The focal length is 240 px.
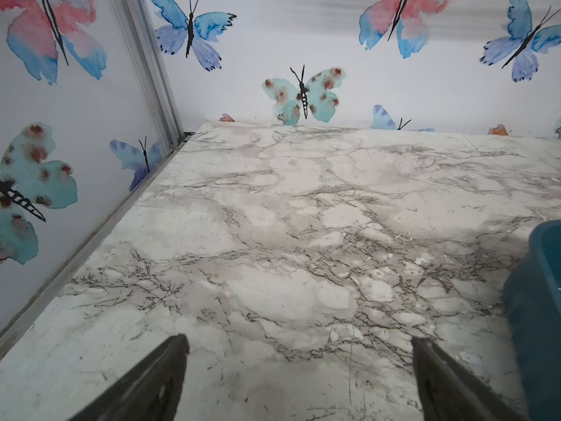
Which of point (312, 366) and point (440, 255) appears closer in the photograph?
point (312, 366)

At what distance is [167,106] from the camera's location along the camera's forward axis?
0.487 m

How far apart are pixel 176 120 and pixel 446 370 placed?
1.822 ft

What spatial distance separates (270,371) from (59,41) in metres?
0.432

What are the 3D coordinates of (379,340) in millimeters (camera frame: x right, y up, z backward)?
(80, -98, -183)

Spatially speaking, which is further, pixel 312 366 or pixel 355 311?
pixel 355 311

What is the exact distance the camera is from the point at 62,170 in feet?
1.083

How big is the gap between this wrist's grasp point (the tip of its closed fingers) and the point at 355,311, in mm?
125

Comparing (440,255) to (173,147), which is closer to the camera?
(440,255)

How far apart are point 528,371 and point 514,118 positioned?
19.35 inches

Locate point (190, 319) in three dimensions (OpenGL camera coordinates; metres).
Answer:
(-0.075, -0.086, -0.204)

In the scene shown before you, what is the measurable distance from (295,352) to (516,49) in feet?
1.840

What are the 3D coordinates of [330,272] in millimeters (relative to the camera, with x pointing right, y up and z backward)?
(50, -58, -230)

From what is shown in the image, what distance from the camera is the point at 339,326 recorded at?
0.192 metres

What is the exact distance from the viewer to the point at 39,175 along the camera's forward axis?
0.306 meters

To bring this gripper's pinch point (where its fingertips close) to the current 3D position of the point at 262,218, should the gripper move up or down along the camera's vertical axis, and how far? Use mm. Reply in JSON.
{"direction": "up", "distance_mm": 43}

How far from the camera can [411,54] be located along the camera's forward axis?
1.299 feet

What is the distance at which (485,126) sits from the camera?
45.0 cm

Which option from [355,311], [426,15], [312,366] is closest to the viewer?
[312,366]

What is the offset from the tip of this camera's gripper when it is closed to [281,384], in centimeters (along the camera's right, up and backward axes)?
(-0.6, -6.4, -7.2)

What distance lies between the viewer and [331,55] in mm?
411

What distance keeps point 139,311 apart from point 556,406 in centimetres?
29.3

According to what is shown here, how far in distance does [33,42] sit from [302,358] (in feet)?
1.405

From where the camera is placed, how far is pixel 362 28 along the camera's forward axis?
38.3cm

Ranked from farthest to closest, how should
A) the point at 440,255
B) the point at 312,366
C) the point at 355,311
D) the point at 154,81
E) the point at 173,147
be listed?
the point at 173,147 > the point at 154,81 > the point at 440,255 > the point at 355,311 > the point at 312,366

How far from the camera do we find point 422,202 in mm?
300

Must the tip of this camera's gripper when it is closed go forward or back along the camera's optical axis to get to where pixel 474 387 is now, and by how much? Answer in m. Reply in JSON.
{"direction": "back", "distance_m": 0.023}
